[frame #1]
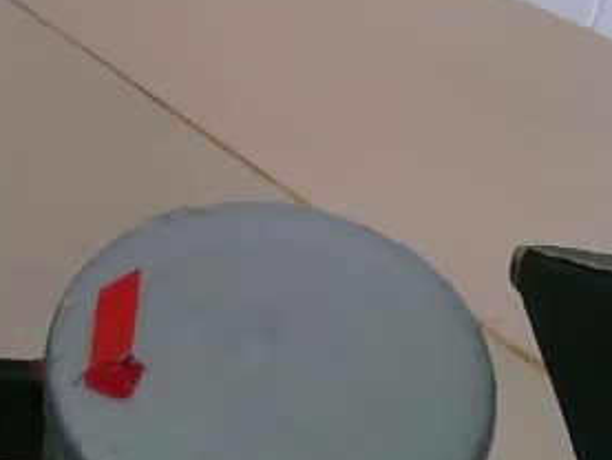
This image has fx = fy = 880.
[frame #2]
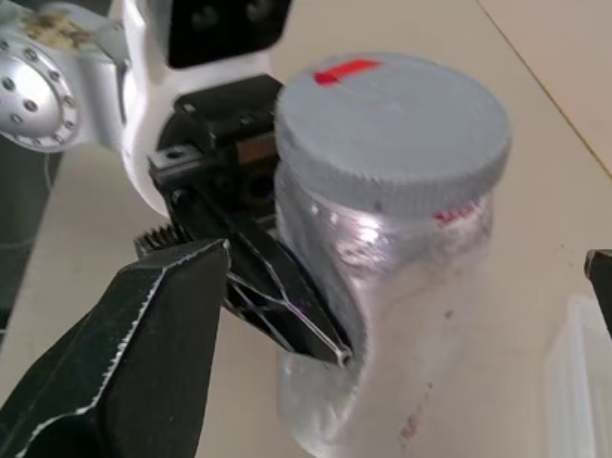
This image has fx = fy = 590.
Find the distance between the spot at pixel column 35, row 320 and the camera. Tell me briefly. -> Around 27.7 cm.
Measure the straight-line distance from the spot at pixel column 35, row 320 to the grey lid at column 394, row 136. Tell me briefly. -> roughly 22.2 cm
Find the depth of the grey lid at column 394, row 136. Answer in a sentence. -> I'd estimate 11.3 cm.
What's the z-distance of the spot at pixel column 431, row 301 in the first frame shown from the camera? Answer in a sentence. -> Its depth is about 9.5 cm.
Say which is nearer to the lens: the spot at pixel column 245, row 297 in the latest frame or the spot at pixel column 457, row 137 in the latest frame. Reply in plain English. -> The spot at pixel column 457, row 137 in the latest frame, it seems.
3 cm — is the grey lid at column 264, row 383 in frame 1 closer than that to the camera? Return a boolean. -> False
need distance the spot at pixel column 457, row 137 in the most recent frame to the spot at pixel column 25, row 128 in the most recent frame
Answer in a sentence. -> It comes to 21.9 cm.
